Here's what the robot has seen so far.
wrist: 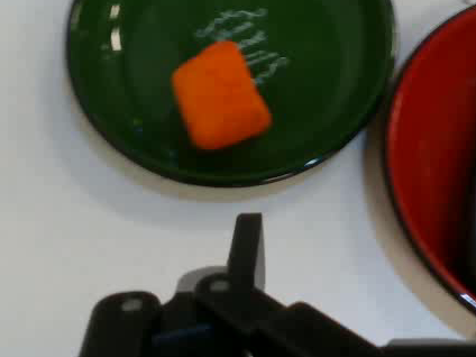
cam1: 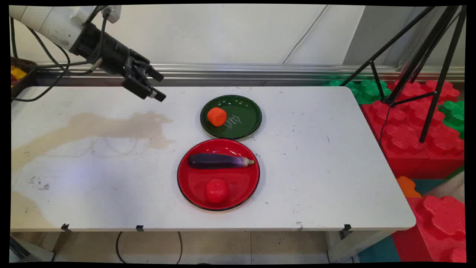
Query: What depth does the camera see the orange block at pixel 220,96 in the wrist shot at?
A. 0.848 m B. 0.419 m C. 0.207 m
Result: B. 0.419 m
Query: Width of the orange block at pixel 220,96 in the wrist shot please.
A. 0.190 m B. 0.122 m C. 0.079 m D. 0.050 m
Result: D. 0.050 m
